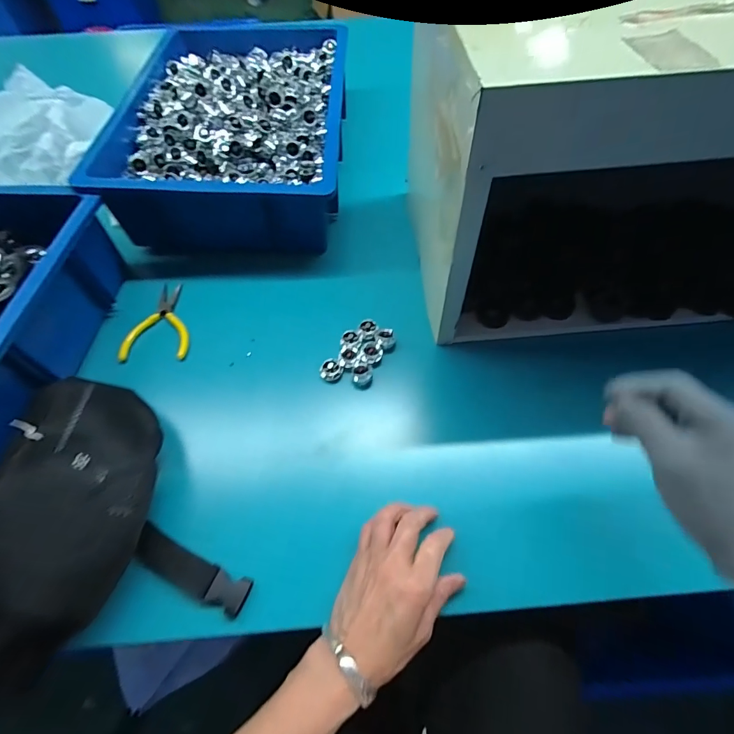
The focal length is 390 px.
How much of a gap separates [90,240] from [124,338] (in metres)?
0.120

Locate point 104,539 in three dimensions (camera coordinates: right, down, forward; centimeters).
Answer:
(-21.3, 14.0, 32.1)

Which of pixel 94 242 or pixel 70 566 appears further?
pixel 94 242

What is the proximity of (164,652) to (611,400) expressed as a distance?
804 millimetres

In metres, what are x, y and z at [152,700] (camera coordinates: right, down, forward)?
(-0.355, 0.554, 0.656)

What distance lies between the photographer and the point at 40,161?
1.992 ft

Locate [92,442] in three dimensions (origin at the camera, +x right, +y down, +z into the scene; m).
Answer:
(-0.252, 0.069, 0.364)

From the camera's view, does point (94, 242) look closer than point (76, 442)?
No

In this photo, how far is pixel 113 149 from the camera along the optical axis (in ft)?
1.746

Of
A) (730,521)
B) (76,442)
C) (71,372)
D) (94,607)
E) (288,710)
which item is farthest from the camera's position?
(71,372)

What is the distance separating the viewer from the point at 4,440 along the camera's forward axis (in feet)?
1.163

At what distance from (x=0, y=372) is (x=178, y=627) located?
273mm

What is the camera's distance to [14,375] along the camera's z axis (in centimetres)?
37.0

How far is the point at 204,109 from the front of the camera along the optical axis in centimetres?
54.4

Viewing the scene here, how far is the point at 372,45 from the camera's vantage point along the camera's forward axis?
0.662 m

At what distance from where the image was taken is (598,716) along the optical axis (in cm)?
88.8

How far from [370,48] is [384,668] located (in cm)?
84.1

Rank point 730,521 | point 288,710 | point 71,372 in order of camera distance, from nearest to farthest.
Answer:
point 730,521 → point 288,710 → point 71,372

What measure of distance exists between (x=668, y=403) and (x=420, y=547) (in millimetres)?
213

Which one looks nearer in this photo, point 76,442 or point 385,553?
point 385,553

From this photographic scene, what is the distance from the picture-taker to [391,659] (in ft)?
0.945

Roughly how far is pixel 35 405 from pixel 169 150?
38.0cm

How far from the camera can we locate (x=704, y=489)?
0.809 feet
